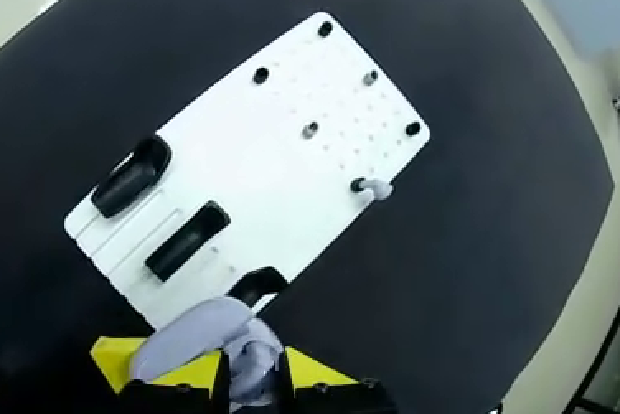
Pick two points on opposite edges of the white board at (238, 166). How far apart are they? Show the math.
True span ≈ 15.8 cm
Opposite edges: (185, 108), (319, 254)
Span in the image = √((319 - 185)² + (254 - 108)²) = 198 px
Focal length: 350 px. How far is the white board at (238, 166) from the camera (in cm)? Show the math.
Distance from the camera = focal length × true span / span in the image = 350 × 15.8 / 198 = 27.9 cm
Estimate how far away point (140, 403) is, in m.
0.077
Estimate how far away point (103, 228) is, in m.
0.247
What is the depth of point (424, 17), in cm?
30.8
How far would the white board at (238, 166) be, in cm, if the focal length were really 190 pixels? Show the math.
Distance from the camera = focal length × true span / span in the image = 190 × 15.8 / 198 = 15.2 cm
